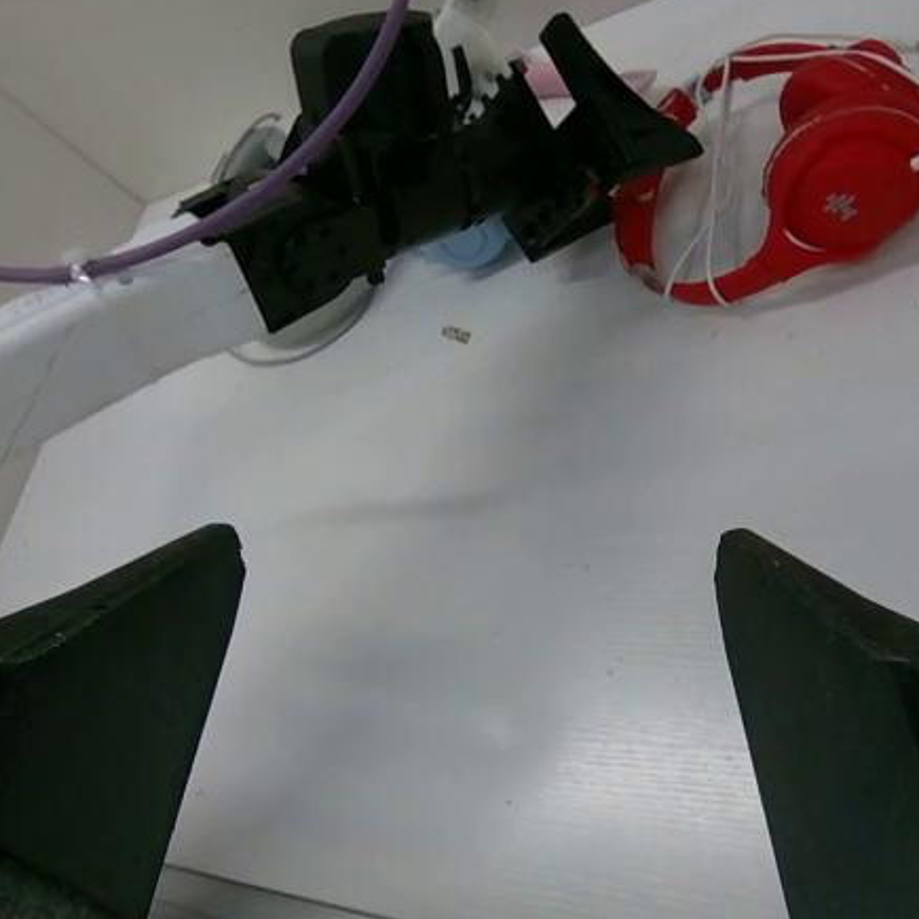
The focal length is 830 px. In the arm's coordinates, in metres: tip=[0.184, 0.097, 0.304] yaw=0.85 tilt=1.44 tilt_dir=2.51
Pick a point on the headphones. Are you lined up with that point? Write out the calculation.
Headphones: at (856, 165)
Where the gripper would land if lowered straight down: (848, 779)
Offset right in the image ≈ 0.075 m
Offset up in the image ≈ 0.280 m
Image right, in the arm's axes = (cos(yaw), sin(yaw)) = (cos(0.85), sin(0.85)) = (0.660, 0.751)
Image up, in the arm's axes = (-sin(yaw), cos(yaw)) = (-0.751, 0.660)
Move = offset right × image right + offset up × image up = 0.075 × (0.660, 0.751) + 0.280 × (-0.751, 0.660) = (-0.161, 0.241) m
New position = tip + move = (0.184, 0.097) + (-0.161, 0.241) = (0.023, 0.338) m
Length of the move = √((-0.161)² + 0.241²) = 0.290 m
Lined up (within 0.02 m)? 0.290 ≥ 0.02, so no
